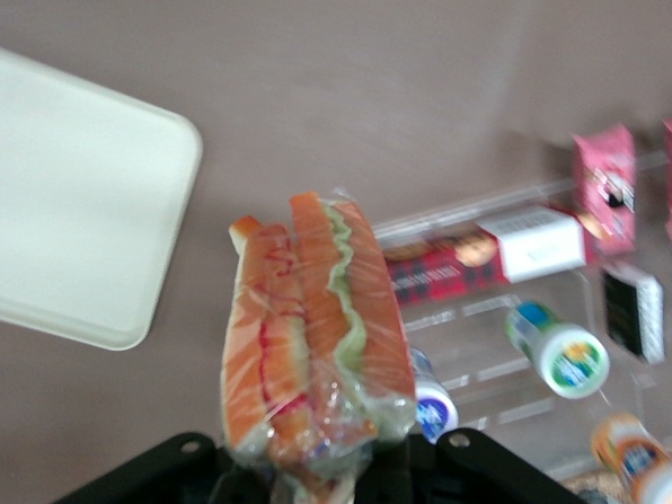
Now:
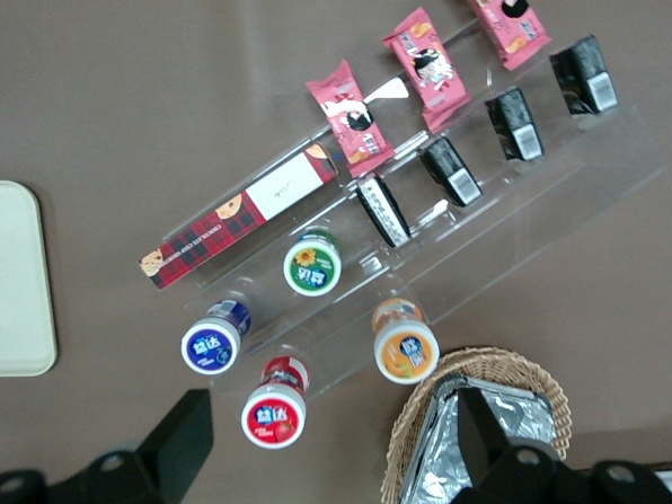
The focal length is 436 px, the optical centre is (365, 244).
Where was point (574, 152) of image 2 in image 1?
out of view
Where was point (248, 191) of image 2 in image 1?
[504, 243]
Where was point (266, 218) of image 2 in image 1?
[510, 279]
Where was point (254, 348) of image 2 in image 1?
hidden
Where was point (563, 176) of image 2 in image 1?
out of view
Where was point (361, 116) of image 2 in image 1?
[621, 196]
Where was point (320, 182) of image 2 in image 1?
[580, 257]
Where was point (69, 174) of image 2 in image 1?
[248, 132]
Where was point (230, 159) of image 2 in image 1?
[437, 181]
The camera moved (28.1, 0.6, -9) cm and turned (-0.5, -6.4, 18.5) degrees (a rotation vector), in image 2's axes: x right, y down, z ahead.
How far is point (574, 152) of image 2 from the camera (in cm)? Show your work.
In image 1: out of view, so can't triangulate
Depth ≈ 57.7 cm
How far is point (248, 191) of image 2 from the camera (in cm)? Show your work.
In image 1: (504, 243)
Lens distortion: small
Corrected for the turn = (504, 243) rotated by (0.5, 6.4, -18.5) degrees = (551, 185)
Parallax in x = 551 − 248 = 303 px
Pixels from centre = 551 − 365 = 186 px
Depth = (focal length × move right − pixels from centre × move ahead) ÷ parallax = (436 × 28.1 − 186 × (-9)) ÷ 303 = (12251.6 − (-1674)) ÷ 303 = 13925.6 ÷ 303 = 46.0 cm
